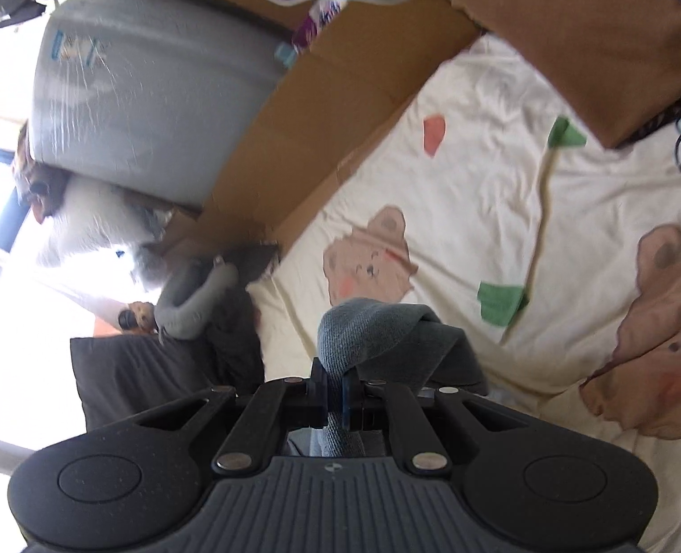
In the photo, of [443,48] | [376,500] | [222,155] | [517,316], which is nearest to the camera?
[376,500]

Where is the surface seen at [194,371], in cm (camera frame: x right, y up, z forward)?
(-39.0, -25.2, 80.2)

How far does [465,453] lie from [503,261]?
33.2 cm

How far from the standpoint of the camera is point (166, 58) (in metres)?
0.49

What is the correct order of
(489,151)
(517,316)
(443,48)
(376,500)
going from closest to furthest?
(376,500) < (517,316) < (489,151) < (443,48)

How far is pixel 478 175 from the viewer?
0.40 m

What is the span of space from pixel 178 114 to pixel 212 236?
38.9 centimetres

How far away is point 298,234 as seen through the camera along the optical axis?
80.6 centimetres

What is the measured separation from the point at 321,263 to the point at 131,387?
606 millimetres

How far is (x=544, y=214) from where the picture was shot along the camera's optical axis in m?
0.32

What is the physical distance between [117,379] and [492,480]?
0.93 meters

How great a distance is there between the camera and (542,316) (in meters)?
0.30

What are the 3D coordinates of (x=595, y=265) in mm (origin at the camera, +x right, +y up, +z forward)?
(254, 13, 258)

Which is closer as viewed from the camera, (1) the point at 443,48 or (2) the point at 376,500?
(2) the point at 376,500

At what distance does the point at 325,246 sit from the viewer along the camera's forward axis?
25.82 inches

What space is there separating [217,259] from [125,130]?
17.89 inches

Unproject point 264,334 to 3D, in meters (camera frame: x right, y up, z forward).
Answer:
(-0.172, -0.132, 0.730)

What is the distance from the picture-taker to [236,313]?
2.449ft

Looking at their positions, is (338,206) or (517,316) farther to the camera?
(338,206)

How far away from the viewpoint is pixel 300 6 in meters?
0.61

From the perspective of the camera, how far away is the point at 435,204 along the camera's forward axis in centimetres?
45.5

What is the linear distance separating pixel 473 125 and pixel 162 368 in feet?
2.93
